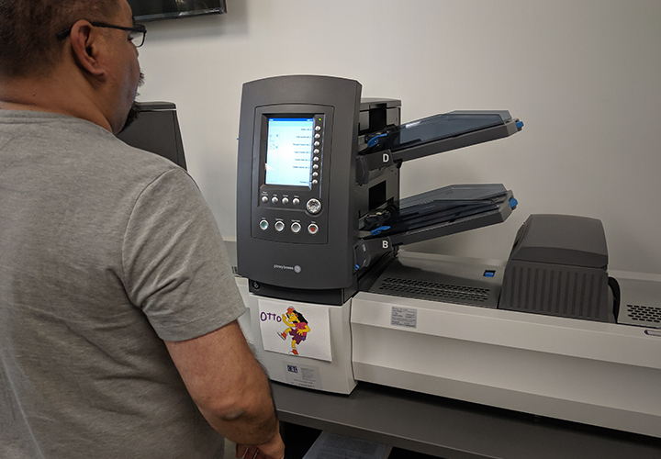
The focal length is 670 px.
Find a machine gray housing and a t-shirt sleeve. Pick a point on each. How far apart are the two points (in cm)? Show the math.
Machine gray housing: pixel (332, 198), depth ~ 140.7 cm
T-shirt sleeve: pixel (177, 261), depth ~ 100.7 cm
Difference across the image ~ 26.1 cm
Depth difference = 140.7 - 100.7 = 40.0 cm
Distance = sqrt(difference across the image**2 + depth difference**2) = sqrt(26.1**2 + 40.0**2) = 47.8 cm
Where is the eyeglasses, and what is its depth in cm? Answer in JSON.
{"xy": [132, 32], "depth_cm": 108.3}
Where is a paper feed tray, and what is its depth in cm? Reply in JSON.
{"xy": [442, 134], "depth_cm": 146.7}
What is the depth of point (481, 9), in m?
1.809
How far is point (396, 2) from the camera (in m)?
1.894
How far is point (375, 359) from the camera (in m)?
1.499
